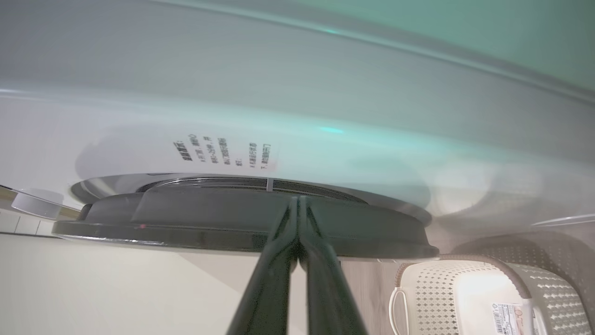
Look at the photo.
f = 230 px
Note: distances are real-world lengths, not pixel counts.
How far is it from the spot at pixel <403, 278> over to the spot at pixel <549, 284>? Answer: Approx. 28.2 cm.
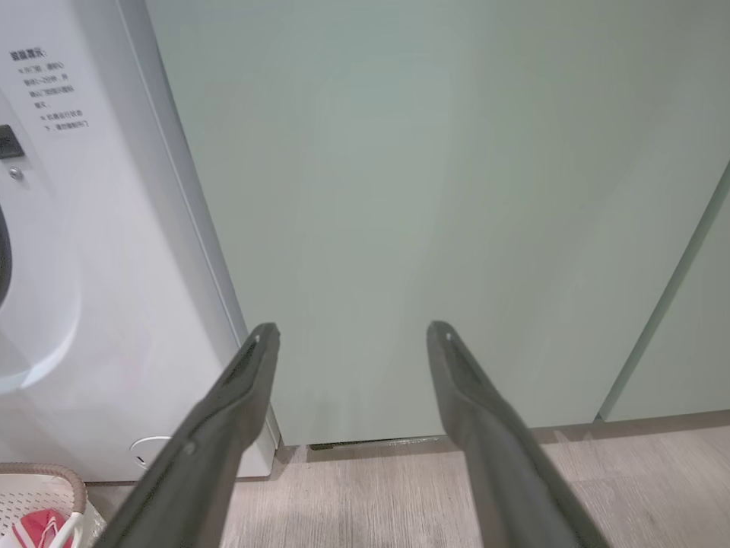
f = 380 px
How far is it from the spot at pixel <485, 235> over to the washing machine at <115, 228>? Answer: Approx. 30.1 cm.
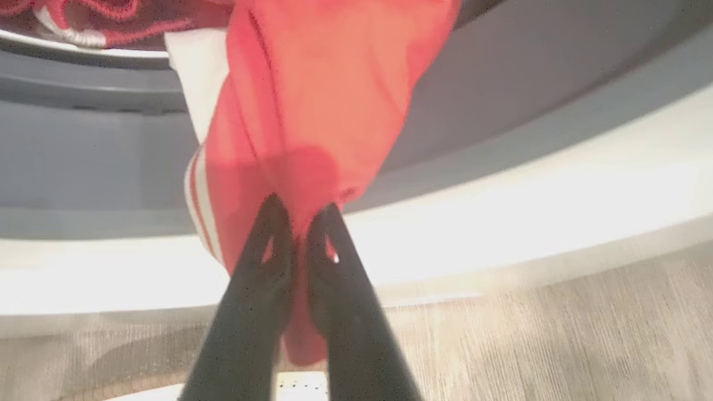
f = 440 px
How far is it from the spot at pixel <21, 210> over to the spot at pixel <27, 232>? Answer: Approx. 1.1 cm.
